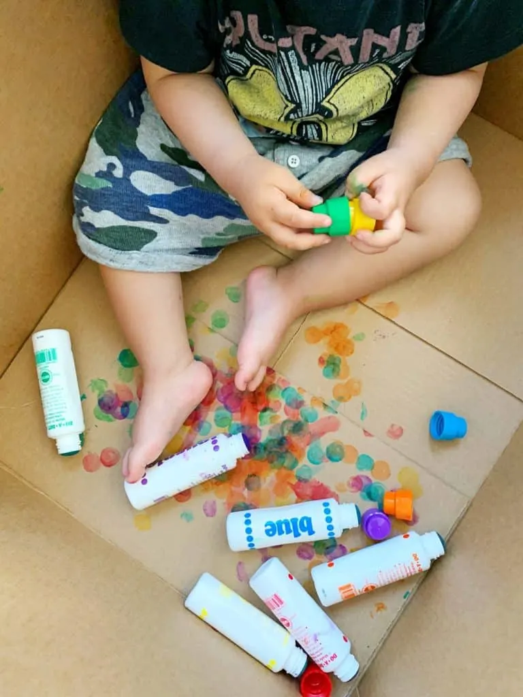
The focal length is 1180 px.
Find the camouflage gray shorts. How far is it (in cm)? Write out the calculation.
Pixel: (179, 192)
Opposite edges: (76, 203), (466, 147)
Apparent span = √((466 - 76)² + (203 - 147)²) = 394 px
True span ≈ 36.1 cm
Depth = focal length × true span / apparent span = 1180 × 36.1 / 394 = 108.1 cm
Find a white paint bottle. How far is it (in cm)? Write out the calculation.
Pixel: (290, 523)
Opposite edges: (227, 533), (359, 514)
Apparent span = √((359 - 227)² + (533 - 514)²) = 133 px
True span ≈ 12.4 cm
Depth = focal length × true span / apparent span = 1180 × 12.4 / 133 = 110.0 cm
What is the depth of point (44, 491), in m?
1.130
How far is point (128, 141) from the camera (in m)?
1.084
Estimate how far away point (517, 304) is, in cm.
117.3
